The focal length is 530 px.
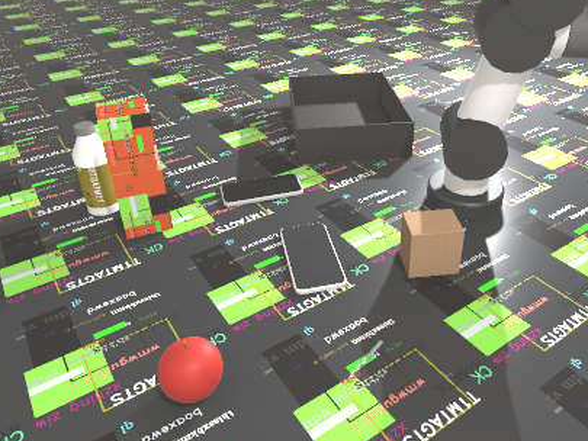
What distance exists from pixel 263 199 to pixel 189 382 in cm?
41.9

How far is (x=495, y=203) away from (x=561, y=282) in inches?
6.71

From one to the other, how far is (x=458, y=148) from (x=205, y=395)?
1.633 ft

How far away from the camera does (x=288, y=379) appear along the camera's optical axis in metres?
0.619

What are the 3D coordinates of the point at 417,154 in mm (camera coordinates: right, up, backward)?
(252, 135, -1047)

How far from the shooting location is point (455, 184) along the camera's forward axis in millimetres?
849

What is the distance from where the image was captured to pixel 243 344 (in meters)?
0.666

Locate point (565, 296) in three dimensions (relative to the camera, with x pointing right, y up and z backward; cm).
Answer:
(36.7, -10.3, -69.5)

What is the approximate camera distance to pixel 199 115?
4.135 feet

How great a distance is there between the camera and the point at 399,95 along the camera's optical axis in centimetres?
131.7

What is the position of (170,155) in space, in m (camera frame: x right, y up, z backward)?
(-0.251, 0.134, -1.092)

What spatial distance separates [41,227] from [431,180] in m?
0.657

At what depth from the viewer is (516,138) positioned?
1086 mm

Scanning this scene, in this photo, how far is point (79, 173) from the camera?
881 millimetres

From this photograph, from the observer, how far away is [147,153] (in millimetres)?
792

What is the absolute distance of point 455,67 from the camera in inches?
58.21
